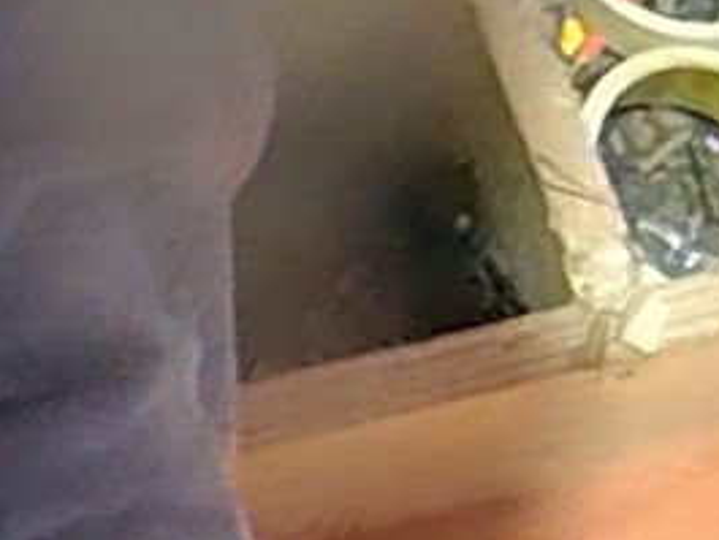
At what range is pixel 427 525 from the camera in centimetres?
56.5

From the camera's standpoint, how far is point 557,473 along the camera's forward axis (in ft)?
1.799

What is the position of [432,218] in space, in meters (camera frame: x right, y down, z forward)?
(0.022, -0.016, 0.535)

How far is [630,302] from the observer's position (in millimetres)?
463

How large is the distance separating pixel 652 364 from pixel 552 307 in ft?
0.106

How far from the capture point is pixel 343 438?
17.97 inches

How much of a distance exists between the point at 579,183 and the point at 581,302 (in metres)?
0.032

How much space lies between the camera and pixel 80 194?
234 mm

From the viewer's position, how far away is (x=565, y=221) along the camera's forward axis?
0.464 metres

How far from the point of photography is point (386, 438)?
46.7 cm

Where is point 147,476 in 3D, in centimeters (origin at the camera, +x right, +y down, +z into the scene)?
(-2.7, 2.7, 22.7)

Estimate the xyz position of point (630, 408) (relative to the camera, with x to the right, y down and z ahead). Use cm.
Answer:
(7.7, 3.9, 50.4)

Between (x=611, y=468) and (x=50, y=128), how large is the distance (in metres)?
0.353

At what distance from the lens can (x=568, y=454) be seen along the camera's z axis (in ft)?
1.761

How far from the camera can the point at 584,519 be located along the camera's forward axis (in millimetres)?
559

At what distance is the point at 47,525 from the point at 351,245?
33.1cm
